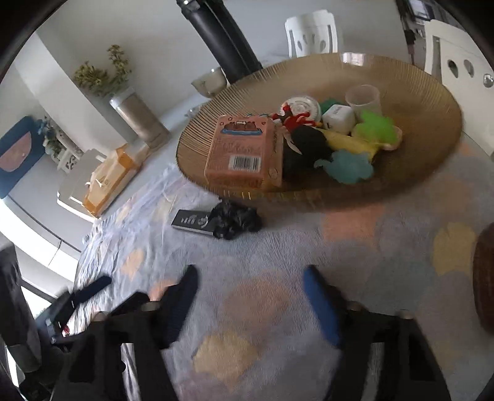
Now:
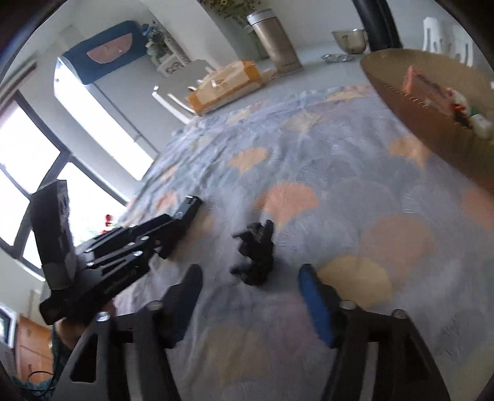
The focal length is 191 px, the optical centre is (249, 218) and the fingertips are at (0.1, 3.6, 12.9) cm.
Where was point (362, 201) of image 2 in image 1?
[212, 279]
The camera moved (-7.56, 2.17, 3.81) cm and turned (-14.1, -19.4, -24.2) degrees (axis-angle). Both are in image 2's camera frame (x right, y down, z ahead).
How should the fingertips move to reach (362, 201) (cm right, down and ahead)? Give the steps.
Match in image 1: (212, 279)
Lens distortion: too large to triangulate
Depth ≈ 12.8 cm
Right of the camera ≈ 8.8 cm
Down from the camera ≈ -1.4 cm
From the fingertips = (right, down, depth) - fingertips = (8.8, -1.4, 12.8) - (0.1, 3.6, 12.9) = (8.7, -5.0, -0.1) cm
Between the fingers? no
